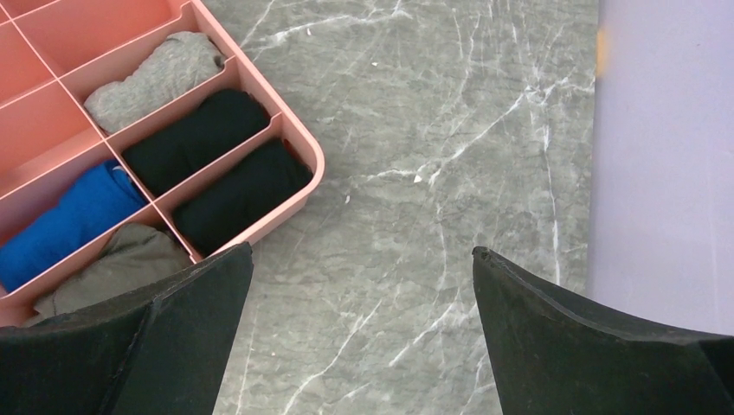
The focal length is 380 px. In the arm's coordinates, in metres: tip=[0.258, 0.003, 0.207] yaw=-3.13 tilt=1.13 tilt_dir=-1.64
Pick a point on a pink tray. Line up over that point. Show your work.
Pink tray: pixel (77, 43)
Where the gripper would land: (331, 281)
Offset right in the picture ≈ -0.229 m
Offset up in the picture ≈ 0.197 m
Picture right, in the arm's axes = (cos(yaw), sin(yaw)) = (cos(-3.13), sin(-3.13)) = (-1.000, -0.012)
Picture up, in the arm's axes = (-sin(yaw), cos(yaw)) = (0.012, -1.000)
Move = offset right × picture right + offset up × picture up = -0.229 × (-1.000, -0.012) + 0.197 × (0.012, -1.000) = (0.231, -0.194) m
Goal = tip + move = (0.258, 0.003) + (0.231, -0.194) = (0.489, -0.191) m
Distance to move = √(0.231² + (-0.194)²) = 0.302 m
Lined up already (within 0.02 m)? 0.302 ≥ 0.02, so no
